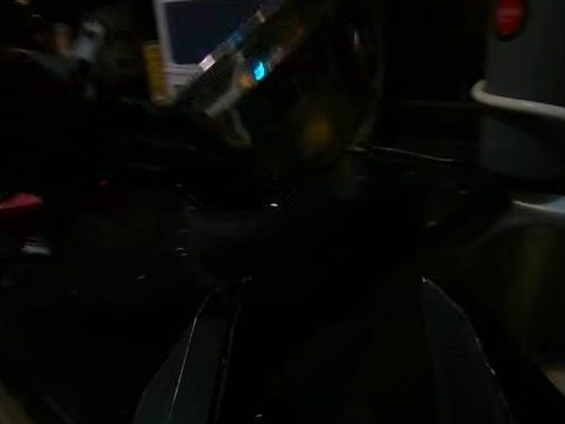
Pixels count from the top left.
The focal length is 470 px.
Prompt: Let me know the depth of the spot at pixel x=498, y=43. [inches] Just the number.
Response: 17.0

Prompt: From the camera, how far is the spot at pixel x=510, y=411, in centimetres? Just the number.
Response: 6.8

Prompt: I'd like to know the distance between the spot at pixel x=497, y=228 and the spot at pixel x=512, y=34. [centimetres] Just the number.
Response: 17.8

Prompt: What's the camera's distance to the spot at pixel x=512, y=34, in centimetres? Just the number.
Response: 41.8

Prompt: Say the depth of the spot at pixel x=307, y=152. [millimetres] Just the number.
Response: 238

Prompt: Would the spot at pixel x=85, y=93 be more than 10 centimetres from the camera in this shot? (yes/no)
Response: Yes

